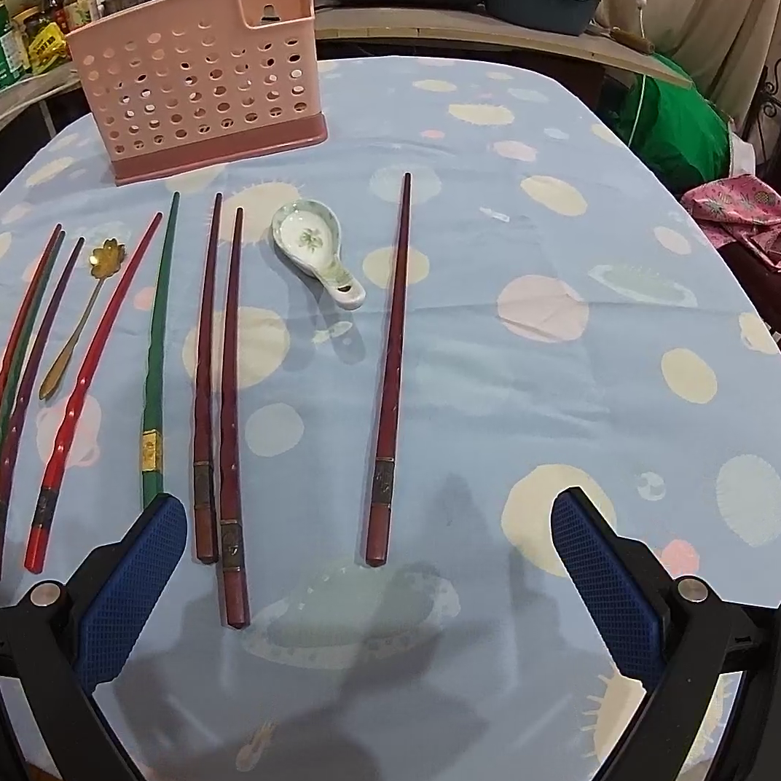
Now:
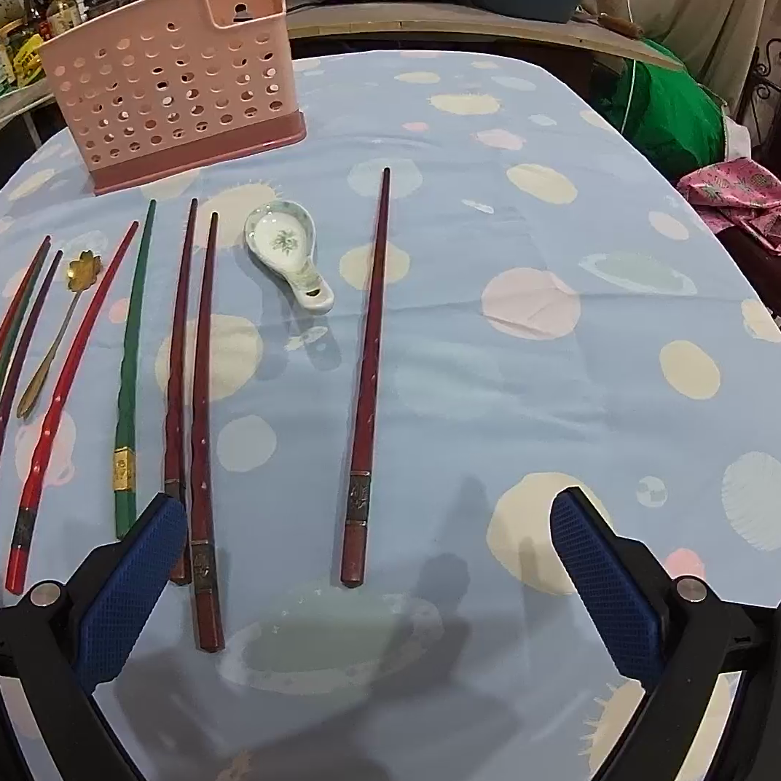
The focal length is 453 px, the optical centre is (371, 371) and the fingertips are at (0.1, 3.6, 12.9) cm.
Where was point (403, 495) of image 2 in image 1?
[423, 481]
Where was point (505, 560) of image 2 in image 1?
[518, 544]
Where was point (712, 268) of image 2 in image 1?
[713, 282]
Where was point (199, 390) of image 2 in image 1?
[228, 377]
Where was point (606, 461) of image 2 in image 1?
[609, 457]
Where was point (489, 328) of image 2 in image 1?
[503, 329]
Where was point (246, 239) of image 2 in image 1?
[273, 235]
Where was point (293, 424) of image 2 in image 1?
[320, 412]
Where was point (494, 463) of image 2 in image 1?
[506, 455]
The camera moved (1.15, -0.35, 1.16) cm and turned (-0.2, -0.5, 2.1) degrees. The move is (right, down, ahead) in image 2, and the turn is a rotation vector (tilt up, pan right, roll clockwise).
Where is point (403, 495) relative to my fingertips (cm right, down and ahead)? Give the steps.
Same point in image 1: (423, 481)
Lens distortion: small
Corrected for the turn = (423, 481) rotated by (0.2, 0.5, -2.1) degrees = (431, 477)
Disparity in x = 431 - 403 = 28 px
Pixels from centre = 431 - 371 = 60 px
Depth = (focal length * move right - pixels from centre * move ahead) / disparity = (453 * 1.15 - 60 * 1.16) / 28 = (520.95 - 69.6) / 28 = 451.35 / 28 = 16.1 cm
Right of the camera ~ 1.2 cm
Down from the camera ~ 4.6 cm
Offset = (right, down, depth) - fingertips = (1.2, 4.6, 16.1) - (0.1, 3.6, 12.9) = (1.1, 1.0, 3.2) cm
Between the fingers? no
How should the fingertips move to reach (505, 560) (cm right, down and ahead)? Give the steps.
Same point in image 1: (518, 544)
Lens distortion: too large to triangulate
Estimated depth ~ 14.0 cm
Right of the camera ~ 4.6 cm
Down from the camera ~ 6.5 cm
Offset = (right, down, depth) - fingertips = (4.6, 6.5, 14.0) - (0.1, 3.6, 12.9) = (4.5, 2.9, 1.1) cm
Between the fingers? no
